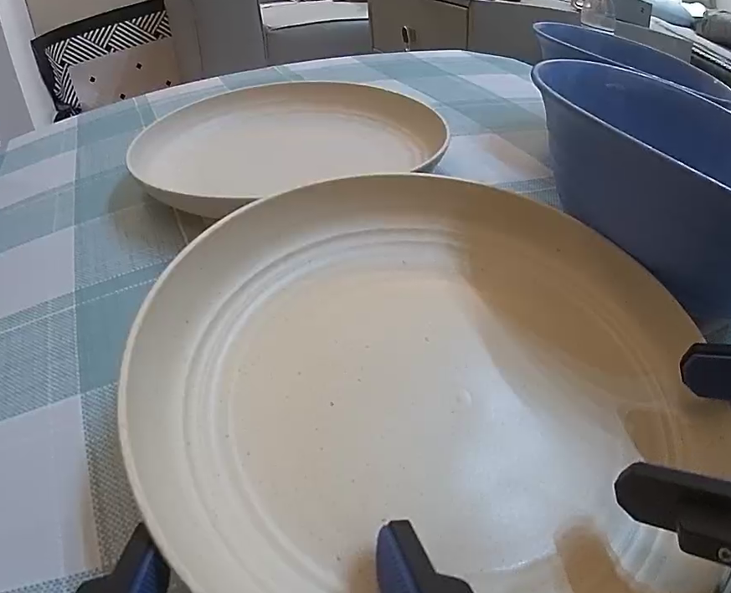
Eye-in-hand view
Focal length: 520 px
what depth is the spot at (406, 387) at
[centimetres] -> 16.9 cm
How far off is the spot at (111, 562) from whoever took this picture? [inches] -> 4.9 in
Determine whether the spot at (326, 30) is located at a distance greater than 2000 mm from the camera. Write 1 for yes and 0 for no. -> 0
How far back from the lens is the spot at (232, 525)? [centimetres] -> 12.0 cm
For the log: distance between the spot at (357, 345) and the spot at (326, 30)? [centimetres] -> 136.8 cm
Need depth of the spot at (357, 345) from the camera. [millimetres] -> 179 mm
